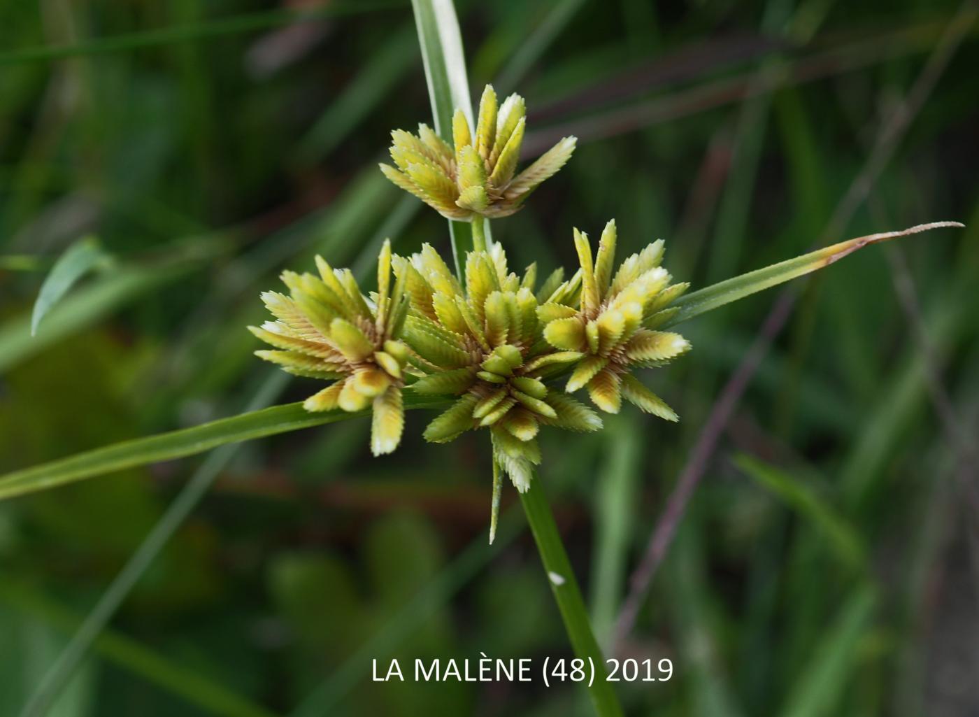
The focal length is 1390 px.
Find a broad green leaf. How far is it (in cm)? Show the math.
Location: (782, 274)
Edges: (665, 324), (956, 222)
Size in the image = √((956 - 665)² + (324 - 222)²) = 308 px
True size ≈ 3.7 cm
Distance from the camera = focal length · true size / size in the image = 1390 · 3.7 / 308 = 16.7 cm
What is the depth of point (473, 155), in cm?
17.0
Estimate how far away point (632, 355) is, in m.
0.165
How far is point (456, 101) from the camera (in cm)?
19.0
